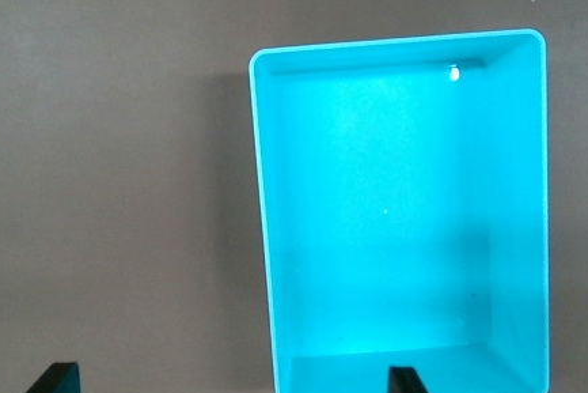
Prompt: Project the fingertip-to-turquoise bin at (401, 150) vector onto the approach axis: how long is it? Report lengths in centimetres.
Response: 37.0 cm.

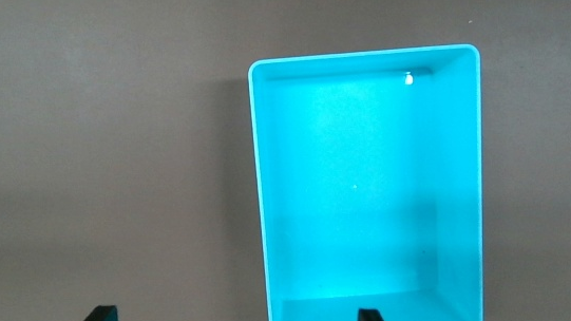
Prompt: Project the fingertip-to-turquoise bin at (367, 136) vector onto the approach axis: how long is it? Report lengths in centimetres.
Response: 36.8 cm.

